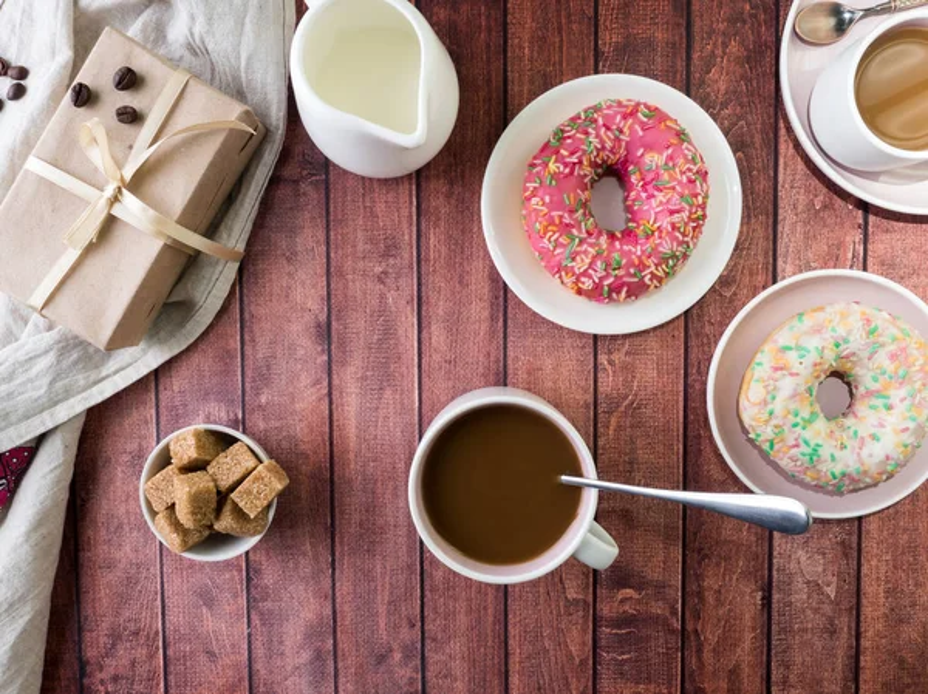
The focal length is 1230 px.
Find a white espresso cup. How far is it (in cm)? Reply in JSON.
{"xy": [568, 543], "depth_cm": 54.0}
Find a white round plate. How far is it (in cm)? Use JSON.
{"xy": [518, 241], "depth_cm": 59.1}
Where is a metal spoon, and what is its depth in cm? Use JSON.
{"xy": [721, 503], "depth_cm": 51.3}
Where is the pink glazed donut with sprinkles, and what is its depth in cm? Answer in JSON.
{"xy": [647, 200], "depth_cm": 56.6}
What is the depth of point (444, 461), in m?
0.557
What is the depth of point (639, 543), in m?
0.611
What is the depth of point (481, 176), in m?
0.600
